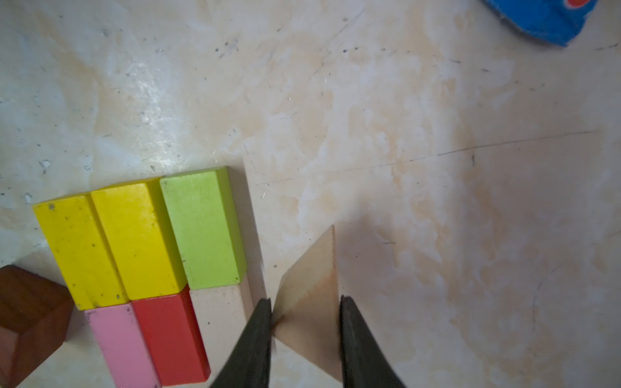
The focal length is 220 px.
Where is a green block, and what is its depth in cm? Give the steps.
Location: (197, 191)
Endpoints: (192, 171), (217, 286)
Size in the image = √((217 - 192)² + (286 - 171)²) = 118 px
True size ≈ 6.2 cm
Depth = focal length · true size / size in the image = 220 · 6.2 / 118 = 11.6 cm
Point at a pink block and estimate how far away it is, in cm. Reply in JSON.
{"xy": [113, 322], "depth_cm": 12.9}
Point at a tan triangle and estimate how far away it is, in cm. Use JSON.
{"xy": [305, 316], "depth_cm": 8.4}
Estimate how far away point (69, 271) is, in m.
0.121
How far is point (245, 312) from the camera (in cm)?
13.0
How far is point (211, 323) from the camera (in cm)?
13.1
